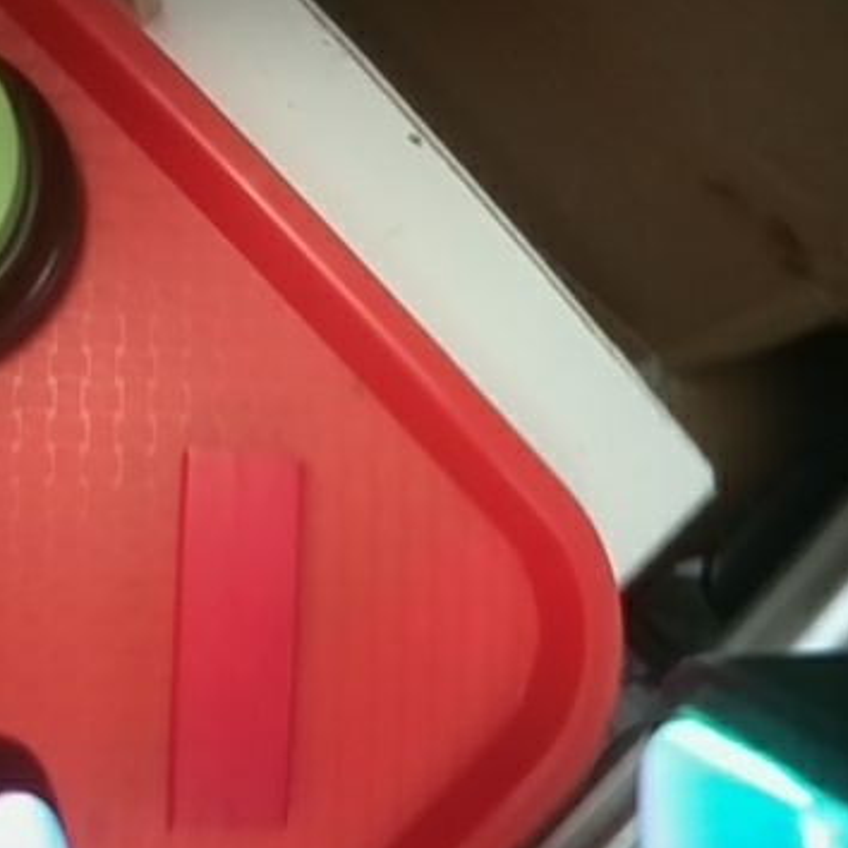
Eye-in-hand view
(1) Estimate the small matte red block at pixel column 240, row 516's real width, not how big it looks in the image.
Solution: 3.0cm.
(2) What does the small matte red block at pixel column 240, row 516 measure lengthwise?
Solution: 9.8cm.
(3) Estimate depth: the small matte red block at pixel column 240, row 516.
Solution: 20.6cm.
